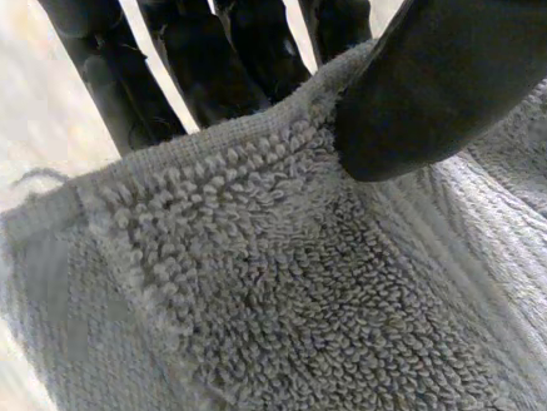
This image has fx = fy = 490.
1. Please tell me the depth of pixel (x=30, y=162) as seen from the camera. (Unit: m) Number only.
0.480
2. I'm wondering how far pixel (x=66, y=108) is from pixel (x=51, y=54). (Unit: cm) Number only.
5.2
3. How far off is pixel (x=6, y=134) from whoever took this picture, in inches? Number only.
18.7
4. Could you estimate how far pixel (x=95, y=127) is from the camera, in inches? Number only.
19.4
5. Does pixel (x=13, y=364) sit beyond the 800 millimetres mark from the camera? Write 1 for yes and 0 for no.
0
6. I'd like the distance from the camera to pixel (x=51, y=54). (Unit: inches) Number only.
18.8
